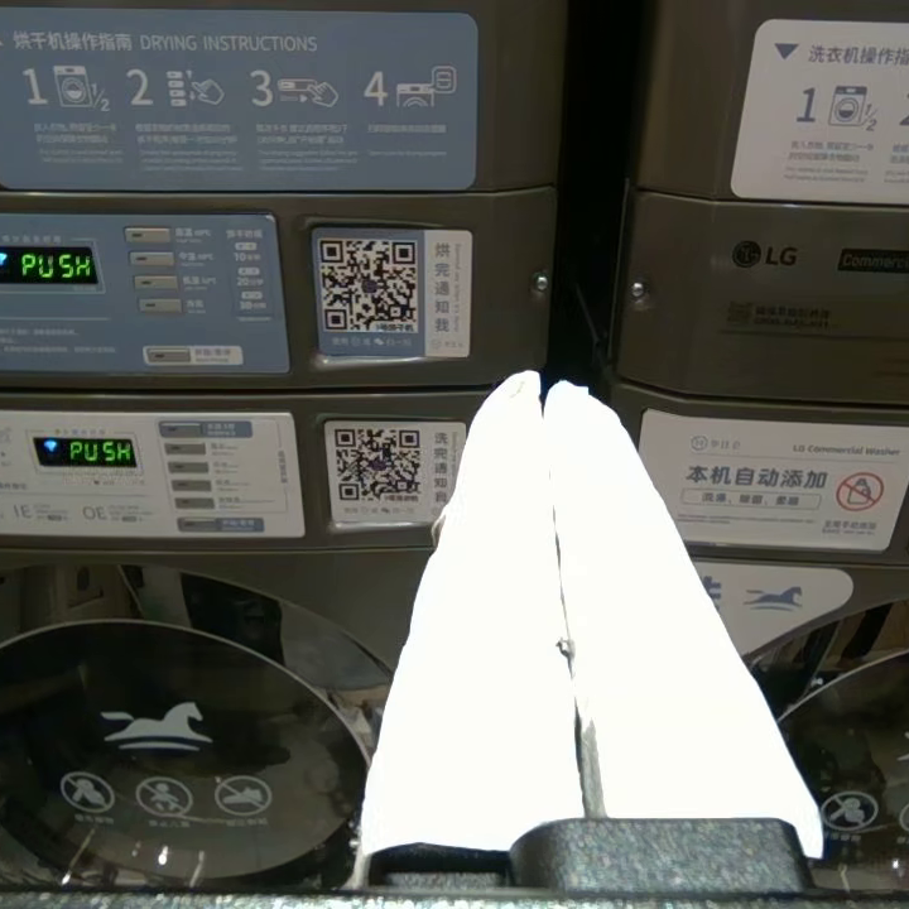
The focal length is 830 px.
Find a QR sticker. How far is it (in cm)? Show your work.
Pixel: (368, 267)
Edges: (320, 285), (418, 285)
Apparent span = 418 - 320 = 98 px
Real span ≈ 6.3 cm
Distance from the camera = focal length * real span / apparent span = 830 * 6.3 / 98 = 53.4 cm
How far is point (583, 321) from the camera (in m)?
0.602
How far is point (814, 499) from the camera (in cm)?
59.8
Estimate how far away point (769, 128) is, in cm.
47.6
